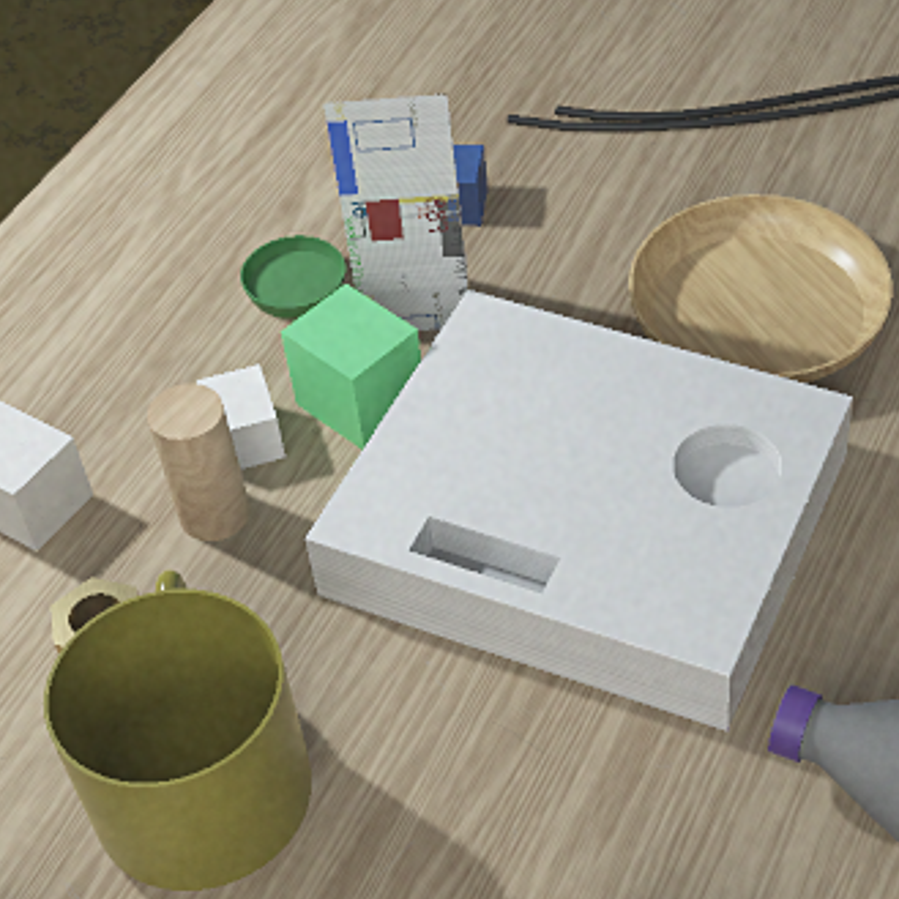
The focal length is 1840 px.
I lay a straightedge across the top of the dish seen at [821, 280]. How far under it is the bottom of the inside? 19 mm
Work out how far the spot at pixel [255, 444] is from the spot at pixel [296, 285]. 125 mm
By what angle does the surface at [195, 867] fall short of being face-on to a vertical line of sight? 89 degrees
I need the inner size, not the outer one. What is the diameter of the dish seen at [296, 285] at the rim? 54 mm
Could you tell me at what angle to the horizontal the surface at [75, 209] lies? 0 degrees
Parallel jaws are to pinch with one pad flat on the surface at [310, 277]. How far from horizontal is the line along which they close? 90 degrees
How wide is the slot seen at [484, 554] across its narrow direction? 21 mm
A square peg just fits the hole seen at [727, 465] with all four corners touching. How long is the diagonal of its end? 51 mm
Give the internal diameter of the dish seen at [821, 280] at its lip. 133 mm
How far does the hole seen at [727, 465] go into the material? 14 mm
